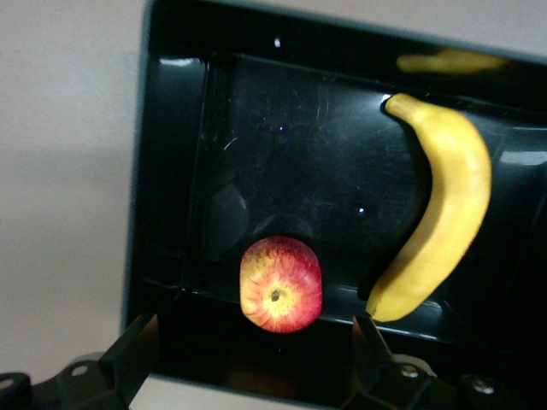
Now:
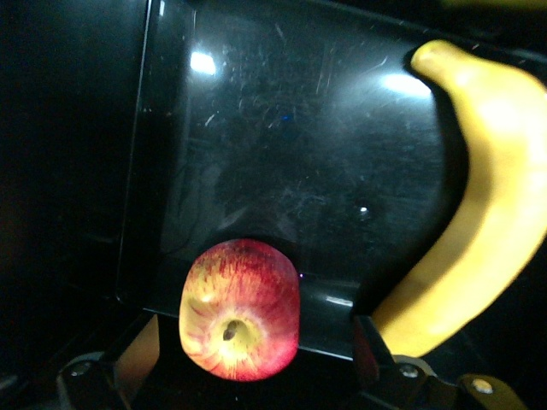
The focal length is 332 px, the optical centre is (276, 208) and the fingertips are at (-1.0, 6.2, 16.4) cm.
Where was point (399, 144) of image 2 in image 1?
[382, 162]
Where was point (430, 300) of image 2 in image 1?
[412, 269]
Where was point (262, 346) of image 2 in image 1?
[298, 304]
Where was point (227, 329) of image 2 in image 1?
[273, 294]
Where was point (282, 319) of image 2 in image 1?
[310, 284]
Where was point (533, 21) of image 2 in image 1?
[465, 78]
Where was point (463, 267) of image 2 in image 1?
[432, 244]
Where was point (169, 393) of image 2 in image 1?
[232, 346]
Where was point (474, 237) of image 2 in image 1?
[438, 223]
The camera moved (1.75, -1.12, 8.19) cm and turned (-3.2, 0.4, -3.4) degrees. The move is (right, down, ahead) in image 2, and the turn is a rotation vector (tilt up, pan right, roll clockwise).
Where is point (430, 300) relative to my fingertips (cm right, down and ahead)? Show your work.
Same point in image 1: (412, 269)
Lens distortion: small
Corrected for the turn = (412, 269) rotated by (3.2, -0.4, 3.4) degrees = (405, 258)
Disparity in y = 258 - 300 = -42 px
Pixels from centre = 258 - 208 = 50 px
Depth = (focal length · move down - pixels from centre · move ahead) / disparity = (332 · (-1.12) - 50 · 8.19) / (-42) = (-371.84 - 409.5) / (-42) = -781.34 / (-42) = 18.6 cm
Right of the camera = (x - centre x) · depth / focal length = (430 - 276) · 18.6 / 332 = 8.6 cm
Down from the camera = (y - centre y) · depth / focal length = (300 - 208) · 18.6 / 332 = 5.2 cm
Offset = (right, down, depth) - fingertips = (8.6, 5.2, 18.6) - (-1.0, 6.2, 16.4) = (9.6, -1.0, 2.2) cm
Between the fingers? no
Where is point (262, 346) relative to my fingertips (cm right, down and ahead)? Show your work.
Same point in image 1: (298, 304)
Lens distortion: small
Corrected for the turn = (298, 304) rotated by (3.2, -0.4, 3.4) degrees = (290, 285)
Disparity in y = 285 - 346 = -61 px
Pixels from centre = 285 - 208 = 77 px
Depth = (focal length · move down - pixels from centre · move ahead) / disparity = (332 · (-1.12) - 77 · 8.19) / (-61) = (-371.84 - 630.63) / (-61) = -1002.47 / (-61) = 16.4 cm
Right of the camera = (x - centre x) · depth / focal length = (262 - 276) · 16.4 / 332 = -0.7 cm
Down from the camera = (y - centre y) · depth / focal length = (346 - 208) · 16.4 / 332 = 6.8 cm
Offset = (right, down, depth) - fingertips = (-0.7, 6.8, 16.4) - (-1.0, 6.2, 16.4) = (0.3, 0.6, 0.0) cm
Between the fingers? yes
